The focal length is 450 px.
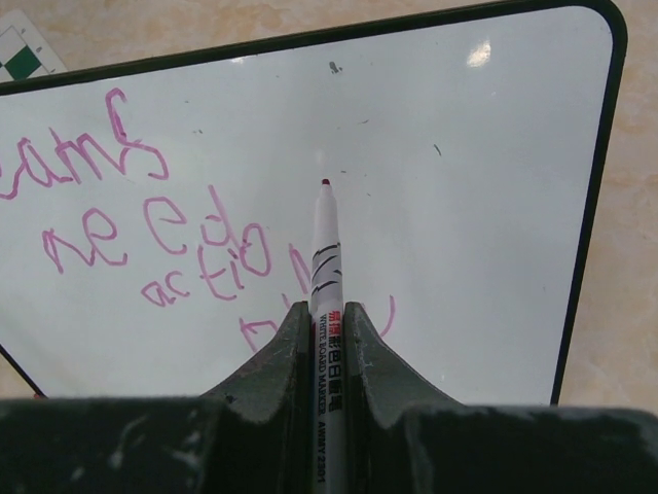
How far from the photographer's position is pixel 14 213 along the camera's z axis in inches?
10.58

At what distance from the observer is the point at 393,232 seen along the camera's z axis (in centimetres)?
24.6

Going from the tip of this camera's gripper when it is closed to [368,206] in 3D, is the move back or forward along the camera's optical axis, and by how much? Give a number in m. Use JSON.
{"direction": "forward", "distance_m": 0.089}

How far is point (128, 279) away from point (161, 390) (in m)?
0.118

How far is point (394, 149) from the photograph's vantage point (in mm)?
216

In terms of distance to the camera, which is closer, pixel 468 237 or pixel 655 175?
pixel 468 237

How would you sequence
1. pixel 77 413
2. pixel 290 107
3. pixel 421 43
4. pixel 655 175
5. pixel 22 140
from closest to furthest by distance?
1. pixel 77 413
2. pixel 421 43
3. pixel 290 107
4. pixel 22 140
5. pixel 655 175

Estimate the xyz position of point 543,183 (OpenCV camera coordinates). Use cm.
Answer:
(10.7, -3.1, 21.7)

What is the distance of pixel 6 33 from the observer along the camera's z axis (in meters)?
0.542

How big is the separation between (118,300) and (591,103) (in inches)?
11.72

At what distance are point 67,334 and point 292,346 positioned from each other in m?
0.300

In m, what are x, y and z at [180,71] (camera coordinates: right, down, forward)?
(-0.068, -0.081, 0.206)

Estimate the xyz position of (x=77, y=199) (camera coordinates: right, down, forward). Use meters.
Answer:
(-0.143, -0.027, 0.257)

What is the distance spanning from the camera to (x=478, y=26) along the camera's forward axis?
17.9 centimetres

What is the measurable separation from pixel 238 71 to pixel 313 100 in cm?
3.6

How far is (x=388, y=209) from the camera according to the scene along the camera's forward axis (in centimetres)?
23.7

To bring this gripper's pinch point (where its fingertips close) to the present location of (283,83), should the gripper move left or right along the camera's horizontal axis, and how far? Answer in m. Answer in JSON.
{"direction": "left", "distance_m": 0.022}

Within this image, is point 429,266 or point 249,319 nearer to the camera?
point 429,266

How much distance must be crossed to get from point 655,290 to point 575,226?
19.7 cm

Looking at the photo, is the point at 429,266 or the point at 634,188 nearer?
the point at 429,266

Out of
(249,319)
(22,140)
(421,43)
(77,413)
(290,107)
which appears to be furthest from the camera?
(249,319)

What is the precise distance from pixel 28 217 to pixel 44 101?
82 millimetres

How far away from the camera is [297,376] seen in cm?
8.6

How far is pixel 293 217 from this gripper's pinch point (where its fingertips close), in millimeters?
108

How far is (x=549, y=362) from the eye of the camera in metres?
0.296

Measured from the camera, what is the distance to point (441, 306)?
0.903ft

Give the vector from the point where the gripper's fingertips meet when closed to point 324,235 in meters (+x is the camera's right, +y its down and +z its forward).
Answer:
(-0.003, -0.025, 0.003)
